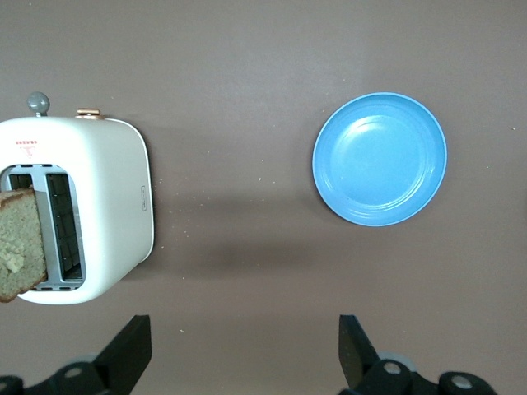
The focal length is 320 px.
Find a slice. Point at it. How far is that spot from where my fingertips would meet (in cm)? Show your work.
Where the fingertips would meet: pixel (246, 321), depth ≈ 16.4 cm
Slice: pixel (22, 242), depth ≈ 34.1 cm
Forward = object depth - fingertip depth = 34.1 - 16.4 = 17.7 cm
Right of the fingertips ≈ -25.2 cm
Down from the fingertips ≈ -1.8 cm
Distance = sqrt(forward^2 + right^2 + down^2) = sqrt(17.7^2 + (-25.2)^2 + (-1.8)^2) = 30.8 cm
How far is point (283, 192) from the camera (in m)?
0.508
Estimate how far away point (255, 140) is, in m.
0.493
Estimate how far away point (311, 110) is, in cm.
48.3
